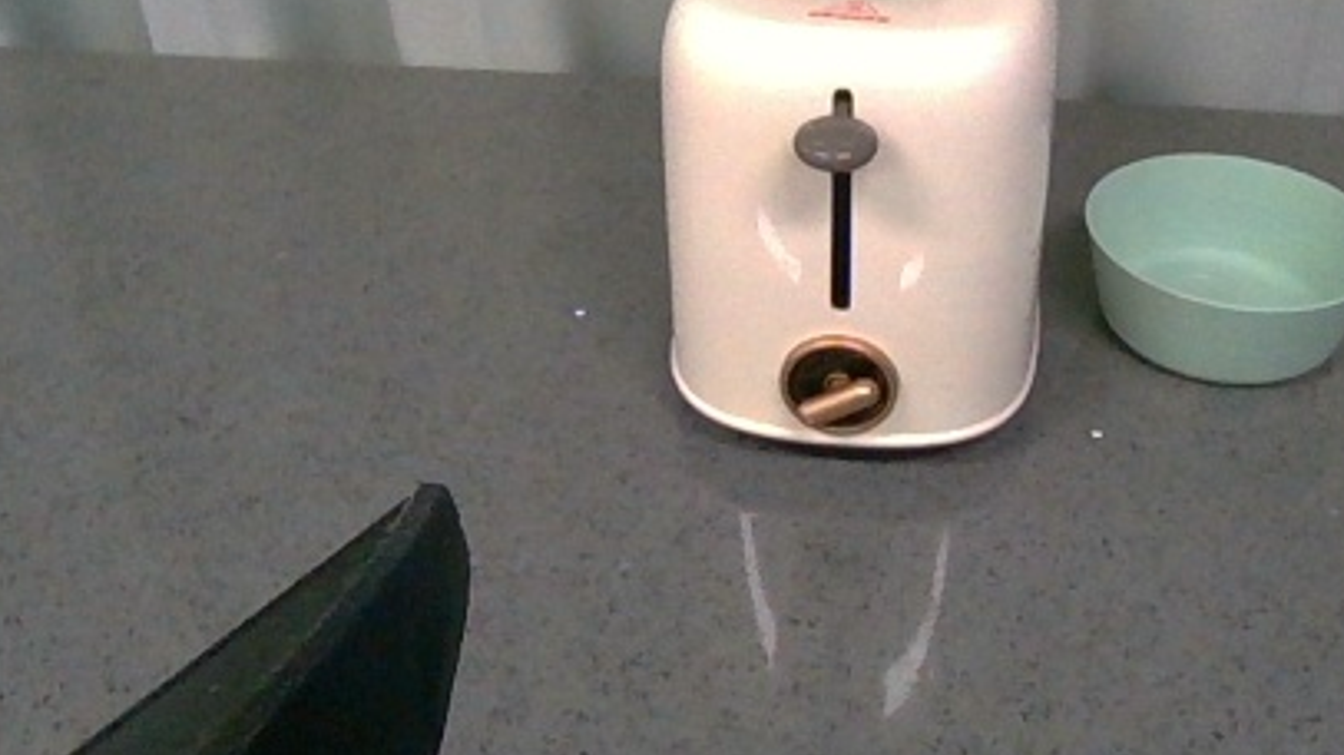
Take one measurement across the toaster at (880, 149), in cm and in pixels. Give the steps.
Actual size ≈ 12.2 cm
Edge pixels: (663, 149), (1047, 149)
Size in the image = 1047 - 663 = 384 px
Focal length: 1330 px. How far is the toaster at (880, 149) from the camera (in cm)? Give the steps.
Distance = focal length · actual size / size in the image = 1330 · 12.2 / 384 = 42.3 cm
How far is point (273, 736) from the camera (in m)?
0.07
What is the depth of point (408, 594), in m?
0.09
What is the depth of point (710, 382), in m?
0.46
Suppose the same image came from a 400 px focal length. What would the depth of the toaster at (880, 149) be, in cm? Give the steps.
Distance = focal length · actual size / size in the image = 400 · 12.2 / 384 = 12.7 cm
